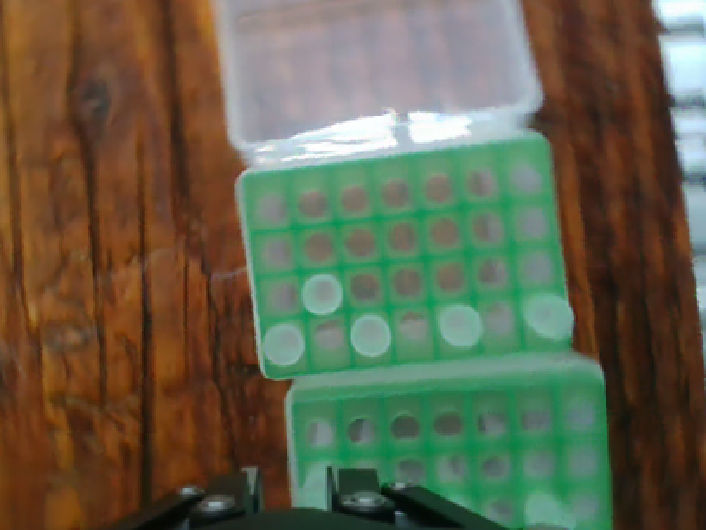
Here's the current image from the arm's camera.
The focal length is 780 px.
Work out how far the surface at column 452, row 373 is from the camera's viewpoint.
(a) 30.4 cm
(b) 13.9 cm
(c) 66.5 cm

(a)

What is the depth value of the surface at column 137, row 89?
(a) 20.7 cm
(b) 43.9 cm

(b)

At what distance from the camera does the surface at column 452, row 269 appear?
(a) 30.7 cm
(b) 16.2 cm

(a)

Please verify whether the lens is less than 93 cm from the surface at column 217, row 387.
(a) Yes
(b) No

(a)

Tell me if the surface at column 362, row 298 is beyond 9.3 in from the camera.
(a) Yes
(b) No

(a)

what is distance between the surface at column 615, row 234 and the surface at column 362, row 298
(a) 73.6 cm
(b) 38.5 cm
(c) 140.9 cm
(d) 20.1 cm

(d)

